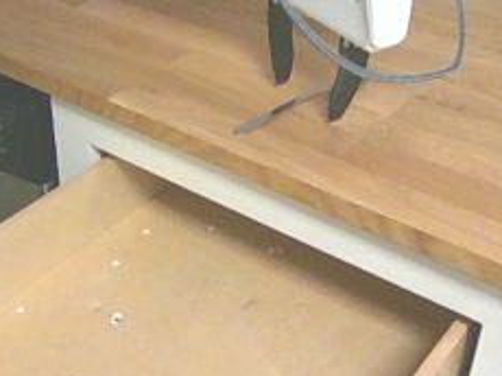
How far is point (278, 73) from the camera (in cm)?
87.9
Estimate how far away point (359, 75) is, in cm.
79.4
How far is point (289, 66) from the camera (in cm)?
87.9
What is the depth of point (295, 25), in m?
0.856
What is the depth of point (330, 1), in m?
0.761
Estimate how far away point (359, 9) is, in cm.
73.1
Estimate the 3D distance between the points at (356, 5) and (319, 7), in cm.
5.1
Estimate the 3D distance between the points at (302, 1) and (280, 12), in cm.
5.0
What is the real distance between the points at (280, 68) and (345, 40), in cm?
11.5
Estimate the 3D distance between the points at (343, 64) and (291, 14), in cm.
9.4
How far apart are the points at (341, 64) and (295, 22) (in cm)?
9.1
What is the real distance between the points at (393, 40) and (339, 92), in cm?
8.8
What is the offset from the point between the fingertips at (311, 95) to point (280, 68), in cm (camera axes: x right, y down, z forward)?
-2.9, -2.8, 1.6
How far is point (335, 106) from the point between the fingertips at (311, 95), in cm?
5.1
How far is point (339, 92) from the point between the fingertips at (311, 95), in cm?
6.1
